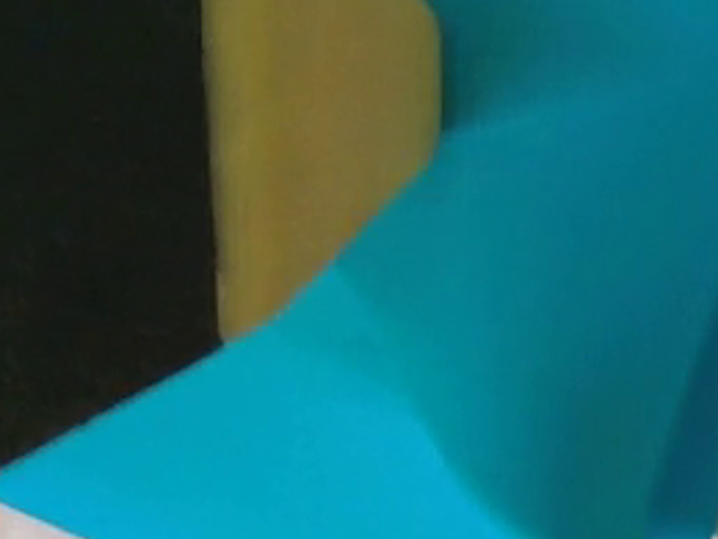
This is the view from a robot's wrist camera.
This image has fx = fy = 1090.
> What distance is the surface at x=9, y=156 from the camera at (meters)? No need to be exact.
The camera is 0.07 meters from the surface at x=9, y=156.
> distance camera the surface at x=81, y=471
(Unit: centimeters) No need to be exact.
Depth: 15 centimeters.
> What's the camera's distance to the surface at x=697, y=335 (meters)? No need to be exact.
That's 0.11 meters.
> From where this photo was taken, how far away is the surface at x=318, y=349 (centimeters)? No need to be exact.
About 13 centimeters.
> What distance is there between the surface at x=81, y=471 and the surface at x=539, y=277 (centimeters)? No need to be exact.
About 8 centimeters.
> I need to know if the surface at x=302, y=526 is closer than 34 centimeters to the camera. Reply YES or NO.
YES
